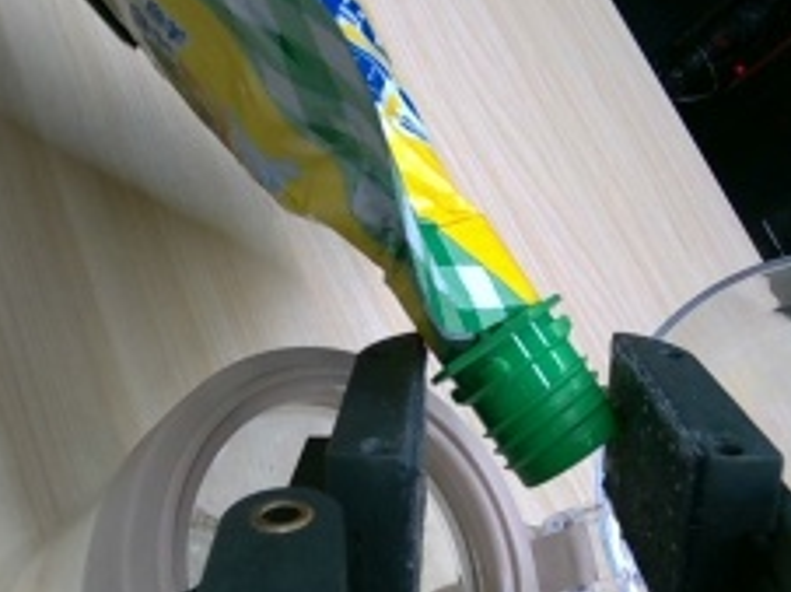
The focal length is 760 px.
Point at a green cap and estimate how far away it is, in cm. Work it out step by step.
Pixel: (519, 376)
Edges: (486, 426), (583, 362)
Apparent size = √((583 - 486)² + (426 - 362)²) = 116 px
Actual size ≈ 1.7 cm
Depth = focal length × actual size / apparent size = 760 × 1.7 / 116 = 11.1 cm
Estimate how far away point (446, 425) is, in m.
0.153
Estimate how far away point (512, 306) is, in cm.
11.0
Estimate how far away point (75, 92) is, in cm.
25.0
